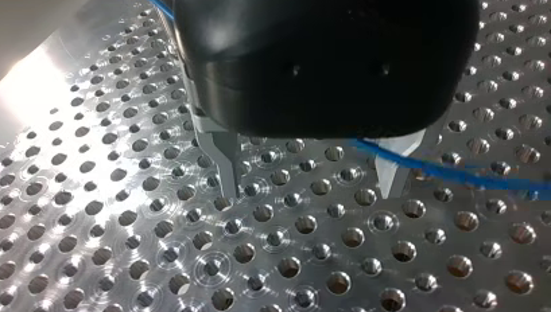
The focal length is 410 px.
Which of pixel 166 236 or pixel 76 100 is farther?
pixel 76 100

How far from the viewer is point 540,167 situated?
0.172 m

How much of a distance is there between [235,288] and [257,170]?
58 mm

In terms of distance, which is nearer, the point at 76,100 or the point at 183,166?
the point at 183,166

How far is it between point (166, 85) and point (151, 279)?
0.122 metres

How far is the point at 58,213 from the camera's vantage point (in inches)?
7.84

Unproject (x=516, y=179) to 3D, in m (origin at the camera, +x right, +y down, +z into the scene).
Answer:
(0.101, 0.010, 0.170)

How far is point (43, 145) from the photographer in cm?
23.1

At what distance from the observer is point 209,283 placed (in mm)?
164

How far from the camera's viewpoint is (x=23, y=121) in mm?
248

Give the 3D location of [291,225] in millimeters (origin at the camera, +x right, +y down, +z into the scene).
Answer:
(7, 30, 174)

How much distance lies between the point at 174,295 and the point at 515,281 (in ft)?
0.422

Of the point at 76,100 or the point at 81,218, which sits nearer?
the point at 81,218

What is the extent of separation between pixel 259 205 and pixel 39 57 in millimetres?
210

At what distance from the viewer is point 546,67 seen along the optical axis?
207 millimetres

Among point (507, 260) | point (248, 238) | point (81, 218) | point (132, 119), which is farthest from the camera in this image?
point (132, 119)

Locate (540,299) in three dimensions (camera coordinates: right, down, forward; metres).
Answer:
(0.092, 0.050, 0.140)

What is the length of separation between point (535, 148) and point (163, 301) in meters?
0.170

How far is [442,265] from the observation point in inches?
6.02

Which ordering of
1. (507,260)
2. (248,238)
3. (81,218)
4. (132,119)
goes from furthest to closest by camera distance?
1. (132,119)
2. (81,218)
3. (248,238)
4. (507,260)

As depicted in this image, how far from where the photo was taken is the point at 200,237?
179 mm

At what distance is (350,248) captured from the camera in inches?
6.43
